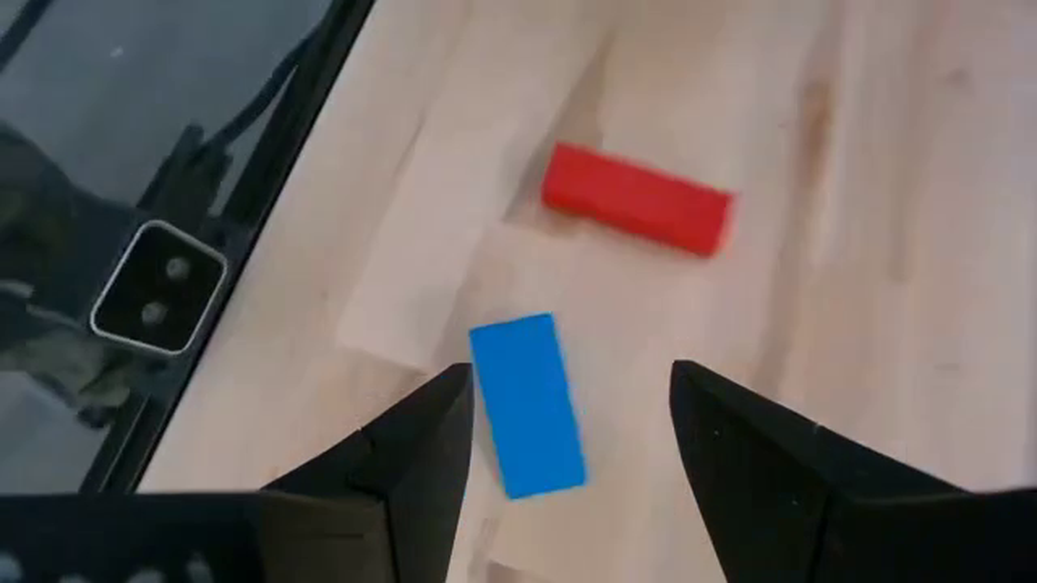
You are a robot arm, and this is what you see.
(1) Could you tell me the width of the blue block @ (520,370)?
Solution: 3.1 centimeters
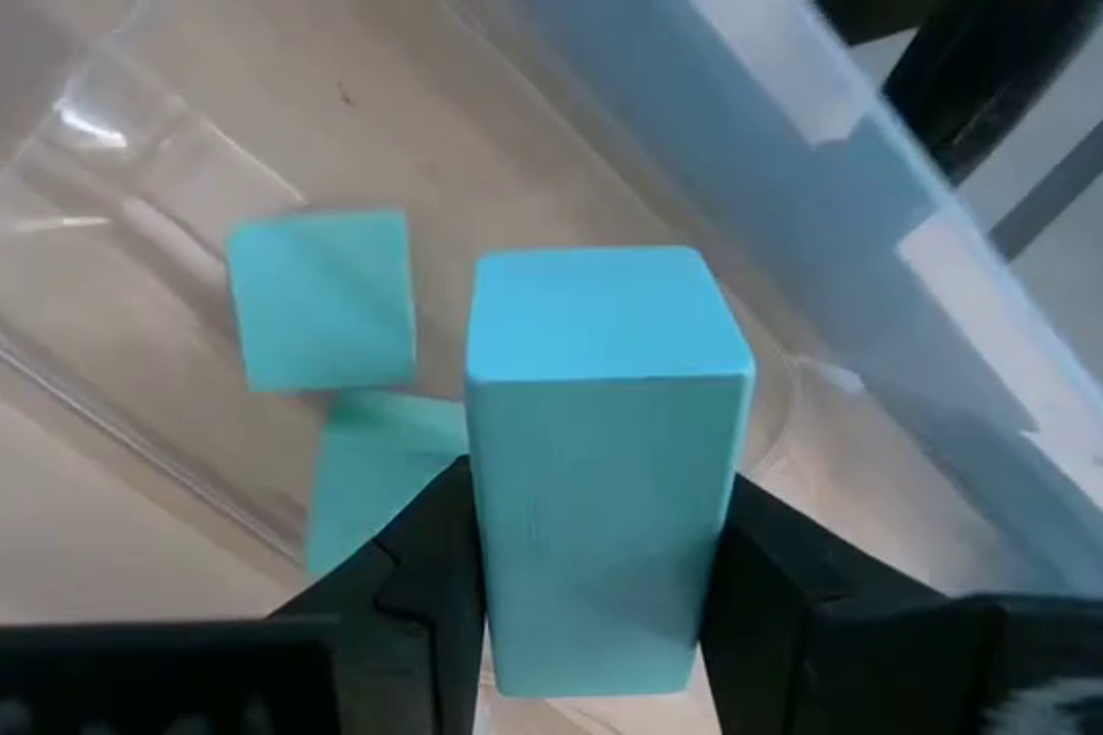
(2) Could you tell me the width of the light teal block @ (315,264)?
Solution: 3.0 centimeters
